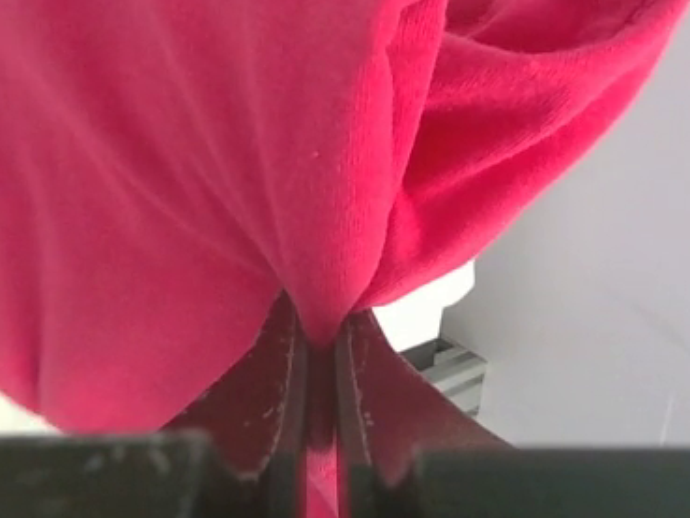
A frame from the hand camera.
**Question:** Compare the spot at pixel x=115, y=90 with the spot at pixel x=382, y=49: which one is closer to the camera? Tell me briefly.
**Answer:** The spot at pixel x=382, y=49, it seems.

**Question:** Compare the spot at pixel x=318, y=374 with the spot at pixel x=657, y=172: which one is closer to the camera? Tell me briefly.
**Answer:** The spot at pixel x=318, y=374, it seems.

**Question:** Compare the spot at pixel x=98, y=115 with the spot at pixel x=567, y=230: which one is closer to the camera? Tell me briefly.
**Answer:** The spot at pixel x=98, y=115, it seems.

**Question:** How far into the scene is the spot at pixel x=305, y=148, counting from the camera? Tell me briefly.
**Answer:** 119 mm or so.

